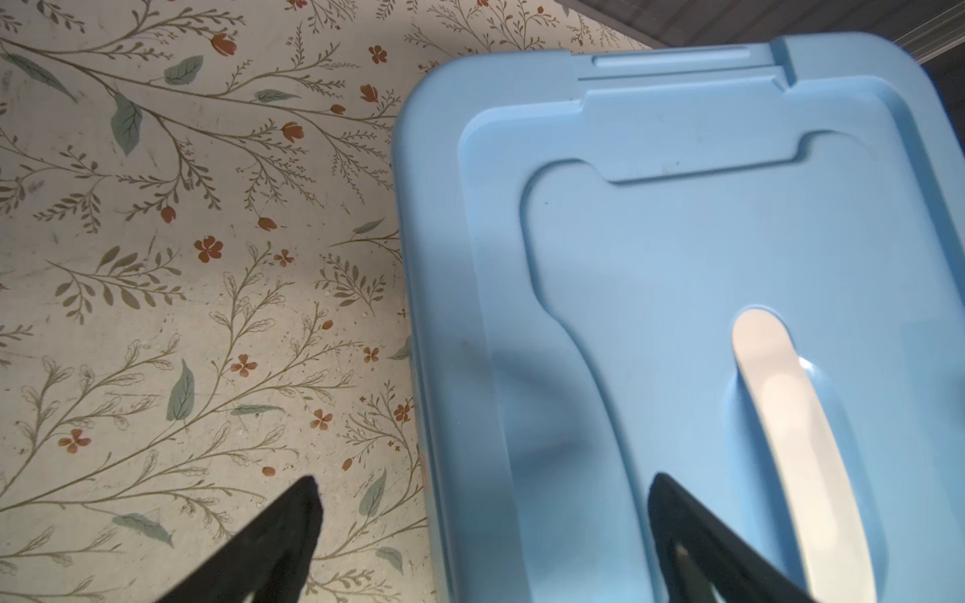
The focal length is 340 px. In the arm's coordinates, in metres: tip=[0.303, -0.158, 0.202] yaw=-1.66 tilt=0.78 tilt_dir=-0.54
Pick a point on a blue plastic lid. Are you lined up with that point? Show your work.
Blue plastic lid: pixel (628, 195)
Spot straight below the gripper: (383, 425)
Offset right in the image ≈ 0.060 m
Offset up in the image ≈ 0.096 m
Image right, in the arm's axes = (cos(yaw), sin(yaw)) = (cos(-1.66), sin(-1.66)) = (-0.089, -0.996)
Image up, in the arm's axes = (-sin(yaw), cos(yaw)) = (0.996, -0.089)
Move = offset right * image right + offset up * image up = 0.060 * (-0.089, -0.996) + 0.096 * (0.996, -0.089) = (0.090, -0.068) m
Goal = tip + move = (0.303, -0.158) + (0.090, -0.068) = (0.393, -0.226) m
Length of the move = sqrt(0.090^2 + (-0.068)^2) = 0.113 m
Lined up (within 0.02 m)? 0.113 >= 0.02, so no
